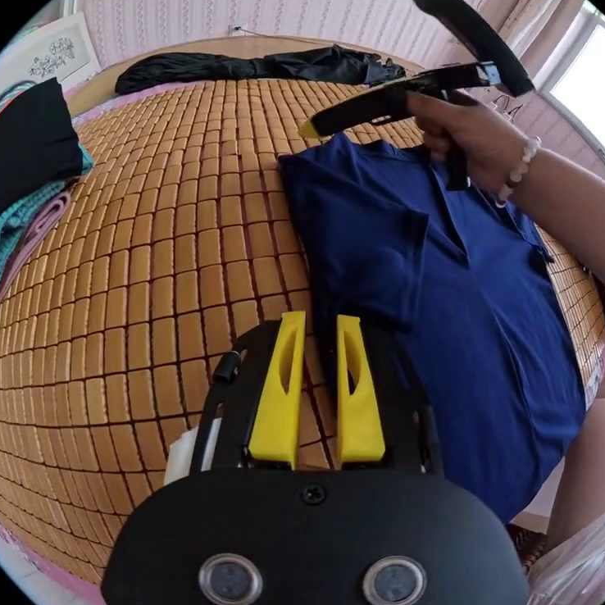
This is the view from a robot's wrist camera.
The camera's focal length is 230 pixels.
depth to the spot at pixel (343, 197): 0.238 m.
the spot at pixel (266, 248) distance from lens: 0.214 m.
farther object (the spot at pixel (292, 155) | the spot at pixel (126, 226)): The spot at pixel (292, 155).
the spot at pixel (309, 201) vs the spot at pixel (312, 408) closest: The spot at pixel (312, 408).
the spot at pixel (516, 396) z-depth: 0.188 m.
